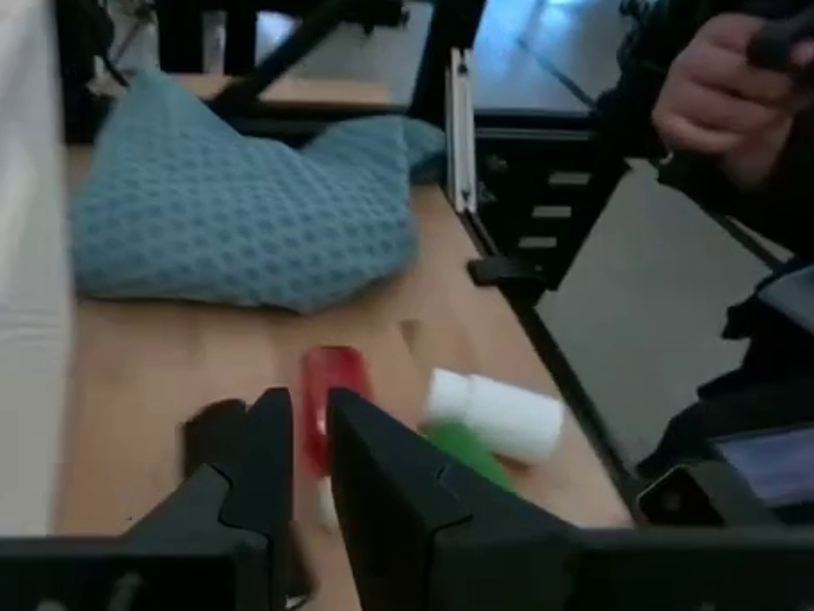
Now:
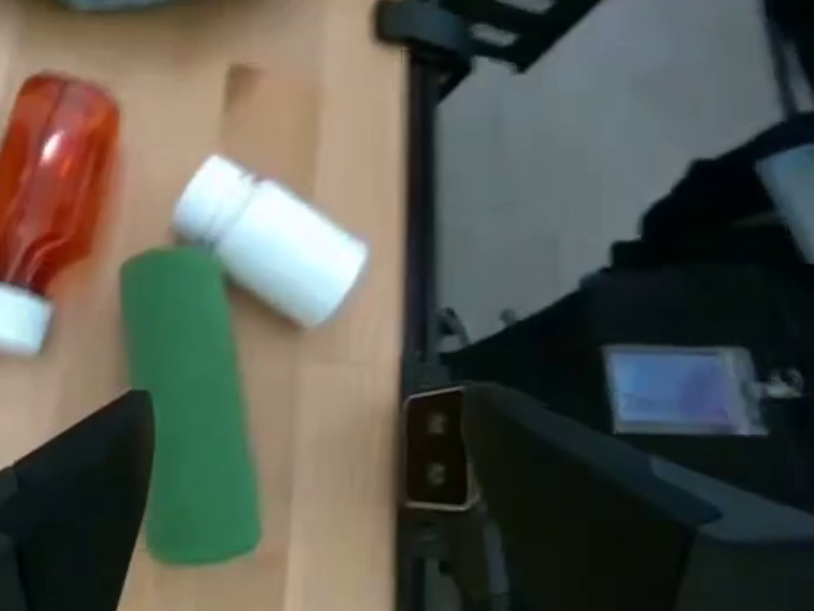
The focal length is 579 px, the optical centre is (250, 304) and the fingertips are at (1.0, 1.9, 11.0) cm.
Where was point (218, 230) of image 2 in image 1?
[461, 411]
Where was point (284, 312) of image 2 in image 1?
[520, 457]
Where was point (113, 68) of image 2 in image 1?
[338, 339]
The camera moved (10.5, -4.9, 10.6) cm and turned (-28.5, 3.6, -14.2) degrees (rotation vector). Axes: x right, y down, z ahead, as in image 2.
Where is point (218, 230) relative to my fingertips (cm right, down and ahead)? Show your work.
Match in image 1: (461, 411)
Lens distortion: small
Corrected for the turn = (461, 411) rotated by (28.5, -3.6, 14.2) degrees = (427, 165)
Shift in x = 427 - 218 = 209 px
Pixels from centre = 427 - 250 = 177 px
Depth = (focal length * move right - pixels from centre * move ahead) / shift = (579 * 10.5 - 177 * 10.6) / 209 = (6079.5 - 1876.2) / 209 = 4203.3 / 209 = 20.1 cm
Right of the camera = (x - centre x) * depth / focal length = (218 - 250) * 20.1 / 579 = -1.1 cm
Down from the camera = (y - centre y) * depth / focal length = (230 - 304) * 20.1 / 579 = -2.6 cm
From the fingertips = (right, down, depth) - fingertips = (-1.1, -2.6, 20.1) - (1.0, 1.9, 11.0) = (-2.1, -4.5, 9.1) cm
Is that point where the fingertips would close? no
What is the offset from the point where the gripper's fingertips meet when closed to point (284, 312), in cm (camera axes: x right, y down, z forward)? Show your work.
Match in image 1: (520, 457)
Lens distortion: small
Corrected for the turn = (520, 457) rotated by (28.5, -3.6, 14.2) degrees = (462, 220)
Shift in x = 462 - 284 = 178 px
Pixels from centre = 462 - 250 = 212 px
Depth = (focal length * move right - pixels from centre * move ahead) / shift = (579 * 10.5 - 212 * 10.6) / 178 = (6079.5 - 2247.2) / 178 = 3832.3 / 178 = 21.5 cm
Right of the camera = (x - centre x) * depth / focal length = (284 - 250) * 21.5 / 579 = 1.3 cm
Down from the camera = (y - centre y) * depth / focal length = (312 - 304) * 21.5 / 579 = 0.3 cm
From the fingertips = (right, down, depth) - fingertips = (1.3, 0.3, 21.5) - (1.0, 1.9, 11.0) = (0.3, -1.6, 10.5) cm
Is that point where the fingertips would close? no
